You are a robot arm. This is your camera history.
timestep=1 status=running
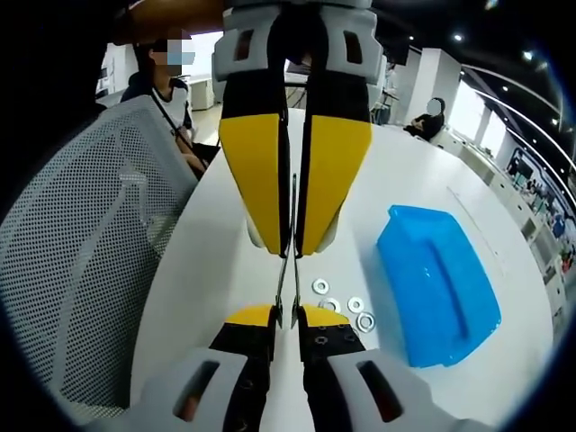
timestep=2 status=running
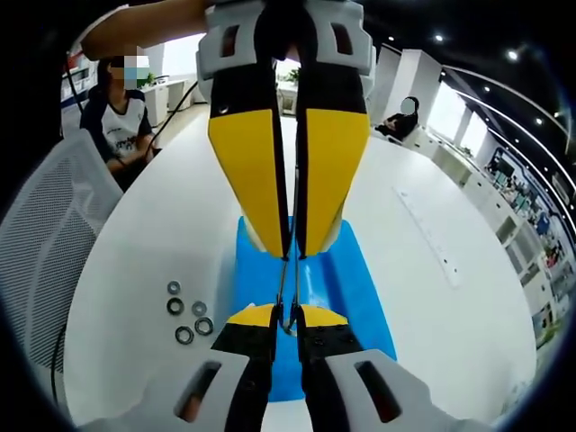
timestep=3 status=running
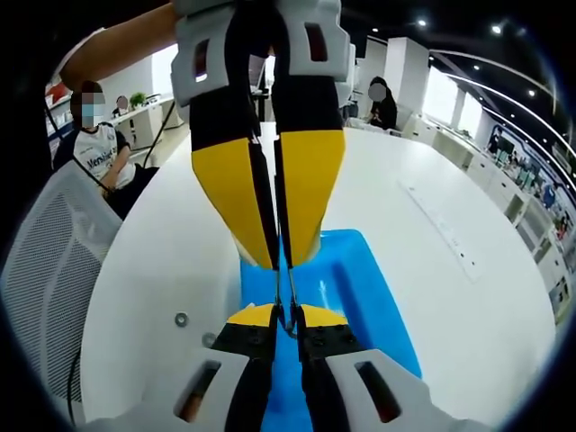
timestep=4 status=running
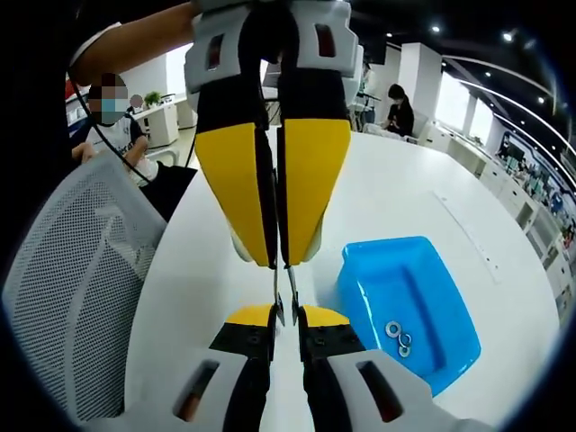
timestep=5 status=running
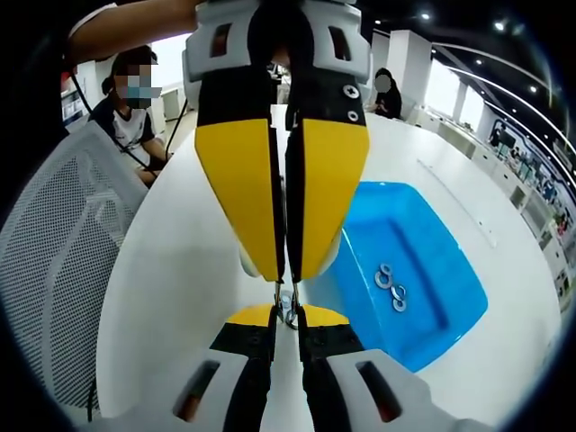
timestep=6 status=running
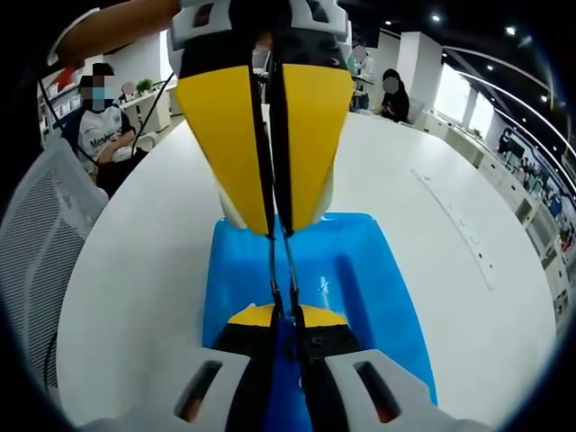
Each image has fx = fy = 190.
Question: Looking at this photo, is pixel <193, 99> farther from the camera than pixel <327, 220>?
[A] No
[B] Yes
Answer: A

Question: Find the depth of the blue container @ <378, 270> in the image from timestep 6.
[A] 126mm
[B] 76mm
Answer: A

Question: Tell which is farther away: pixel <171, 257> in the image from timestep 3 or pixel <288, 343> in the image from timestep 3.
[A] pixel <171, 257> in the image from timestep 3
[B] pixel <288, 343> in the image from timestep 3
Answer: A

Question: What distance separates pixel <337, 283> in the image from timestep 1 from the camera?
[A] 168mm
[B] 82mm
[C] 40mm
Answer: A

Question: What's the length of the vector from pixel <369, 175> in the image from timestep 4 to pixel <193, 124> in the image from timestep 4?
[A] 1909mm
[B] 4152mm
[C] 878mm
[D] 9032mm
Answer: B

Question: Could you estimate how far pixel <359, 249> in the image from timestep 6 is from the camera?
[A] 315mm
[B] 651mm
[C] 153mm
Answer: C

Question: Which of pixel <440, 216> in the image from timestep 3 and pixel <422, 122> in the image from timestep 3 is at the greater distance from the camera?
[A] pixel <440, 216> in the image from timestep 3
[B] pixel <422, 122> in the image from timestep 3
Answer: B

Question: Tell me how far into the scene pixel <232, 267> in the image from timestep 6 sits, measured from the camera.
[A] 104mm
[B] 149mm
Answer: B

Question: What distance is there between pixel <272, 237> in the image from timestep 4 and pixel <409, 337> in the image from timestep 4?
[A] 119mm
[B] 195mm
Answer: B

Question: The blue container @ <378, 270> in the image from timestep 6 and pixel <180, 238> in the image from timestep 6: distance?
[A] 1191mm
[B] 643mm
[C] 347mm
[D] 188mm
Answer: D

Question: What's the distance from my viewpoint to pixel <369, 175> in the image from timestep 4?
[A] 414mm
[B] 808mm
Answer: A

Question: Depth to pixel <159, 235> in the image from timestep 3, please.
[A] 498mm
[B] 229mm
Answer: B

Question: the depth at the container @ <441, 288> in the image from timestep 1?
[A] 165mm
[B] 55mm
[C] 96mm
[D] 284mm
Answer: A

